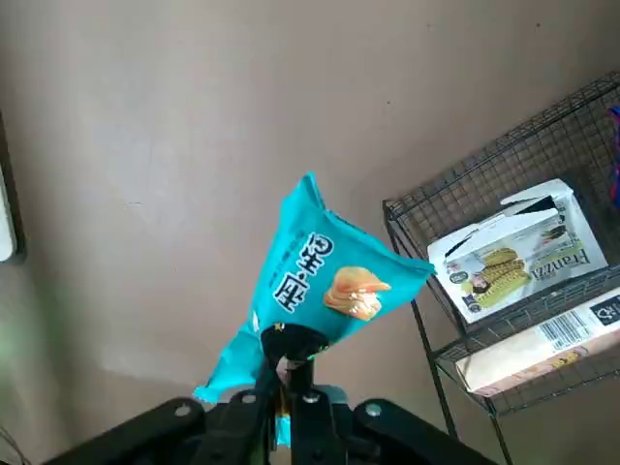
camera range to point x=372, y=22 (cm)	38.2
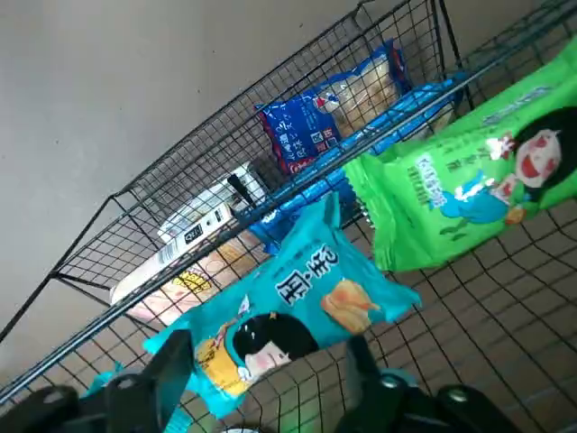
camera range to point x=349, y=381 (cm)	12.8
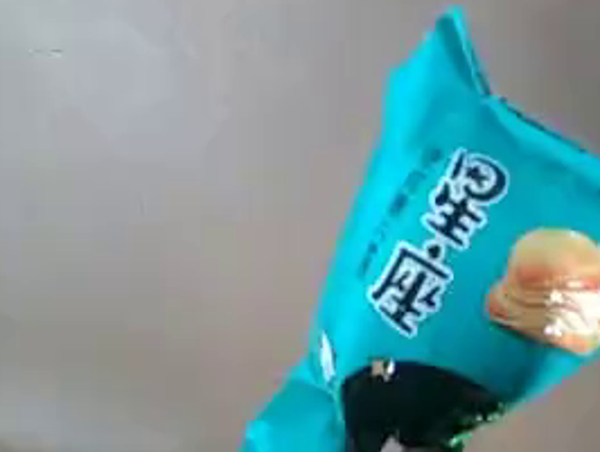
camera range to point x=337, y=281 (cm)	14.8
